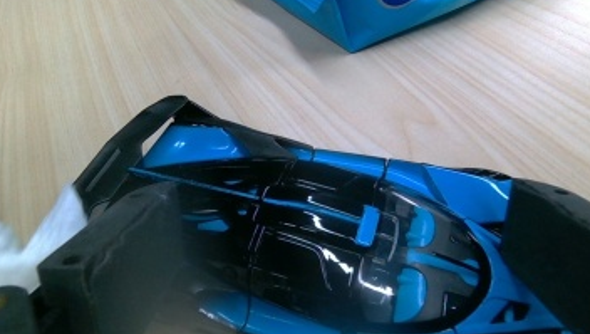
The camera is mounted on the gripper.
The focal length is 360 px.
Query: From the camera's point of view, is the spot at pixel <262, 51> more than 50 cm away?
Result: No.
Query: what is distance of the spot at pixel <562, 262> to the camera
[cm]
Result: Approx. 6.9 cm.
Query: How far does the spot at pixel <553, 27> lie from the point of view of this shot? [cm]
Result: Approx. 18.7 cm.
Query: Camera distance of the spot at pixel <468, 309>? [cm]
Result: Approx. 8.5 cm.
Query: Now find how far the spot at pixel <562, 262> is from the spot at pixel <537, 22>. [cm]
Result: Approx. 17.4 cm.
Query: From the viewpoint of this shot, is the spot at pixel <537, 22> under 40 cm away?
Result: Yes.
